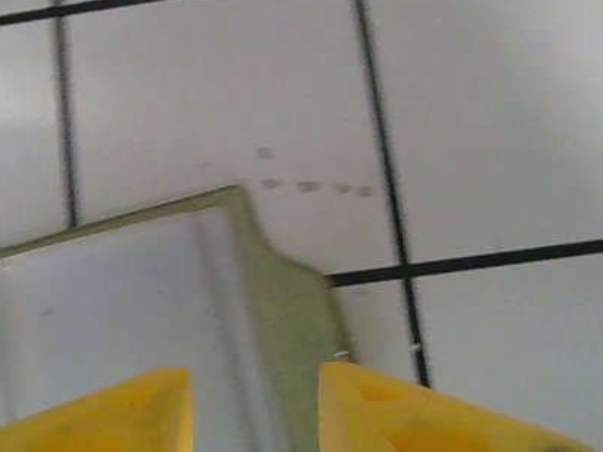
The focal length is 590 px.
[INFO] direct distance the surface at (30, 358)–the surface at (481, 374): 13 cm
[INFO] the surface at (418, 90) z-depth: 19 cm
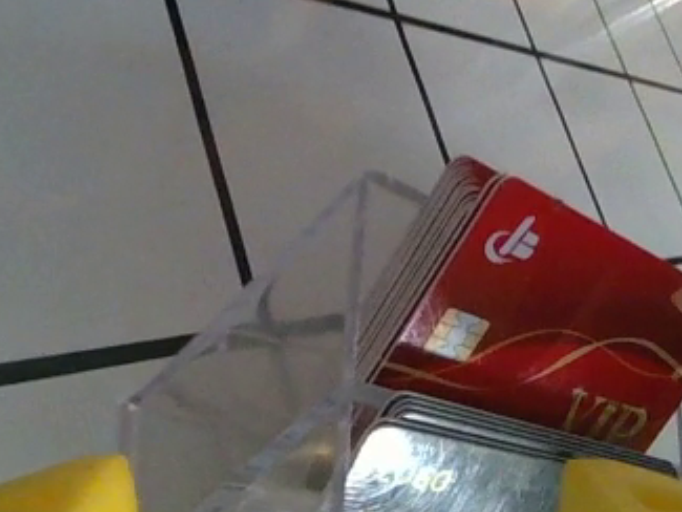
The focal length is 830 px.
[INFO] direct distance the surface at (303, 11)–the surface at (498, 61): 11 cm
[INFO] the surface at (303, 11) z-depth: 24 cm
